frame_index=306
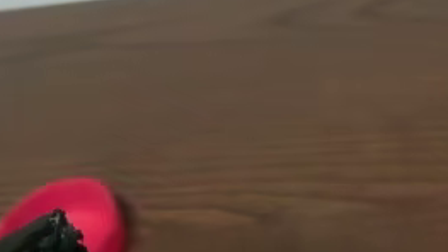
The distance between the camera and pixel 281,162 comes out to 0.362 metres.
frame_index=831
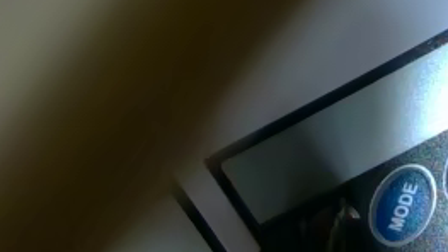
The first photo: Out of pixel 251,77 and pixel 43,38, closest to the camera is pixel 251,77.
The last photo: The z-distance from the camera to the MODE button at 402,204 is 0.093 metres.
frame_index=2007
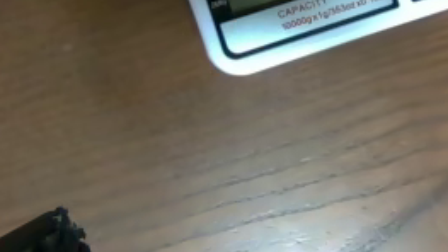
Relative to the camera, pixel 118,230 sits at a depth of 0.222 metres.
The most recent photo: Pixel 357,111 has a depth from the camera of 0.217 metres.
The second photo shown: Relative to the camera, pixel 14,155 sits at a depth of 0.103 metres.
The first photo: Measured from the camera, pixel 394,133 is 0.360 metres away.
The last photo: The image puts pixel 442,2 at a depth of 0.201 metres.
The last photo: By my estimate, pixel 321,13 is 0.199 metres from the camera.
